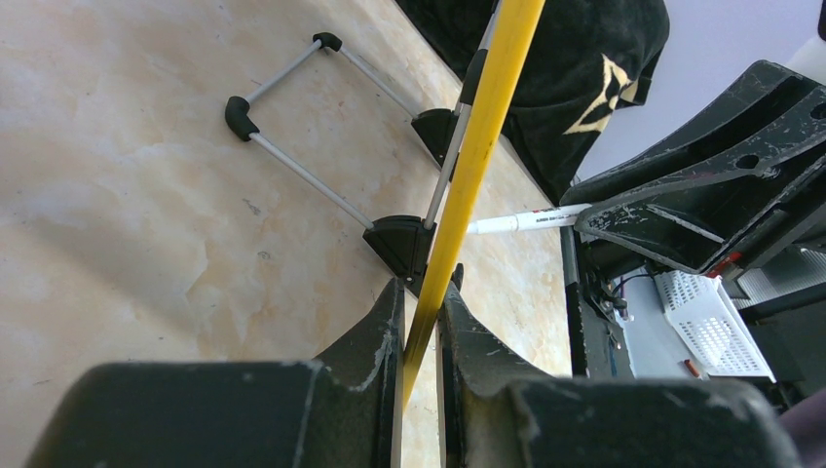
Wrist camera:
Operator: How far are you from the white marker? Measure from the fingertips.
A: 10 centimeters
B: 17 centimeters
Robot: A
